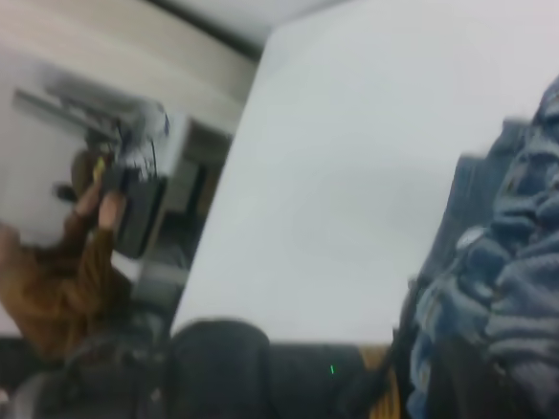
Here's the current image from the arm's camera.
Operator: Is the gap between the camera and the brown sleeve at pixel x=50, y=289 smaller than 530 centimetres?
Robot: Yes
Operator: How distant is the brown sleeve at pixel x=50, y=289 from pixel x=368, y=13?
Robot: Around 177.8 centimetres, point to point.
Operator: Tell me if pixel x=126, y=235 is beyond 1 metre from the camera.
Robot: Yes
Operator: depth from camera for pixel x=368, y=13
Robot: 75.8 centimetres from the camera.
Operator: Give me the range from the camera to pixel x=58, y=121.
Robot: It's about 263.9 centimetres away.
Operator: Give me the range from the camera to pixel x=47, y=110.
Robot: The camera is 250.8 centimetres from pixel x=47, y=110.
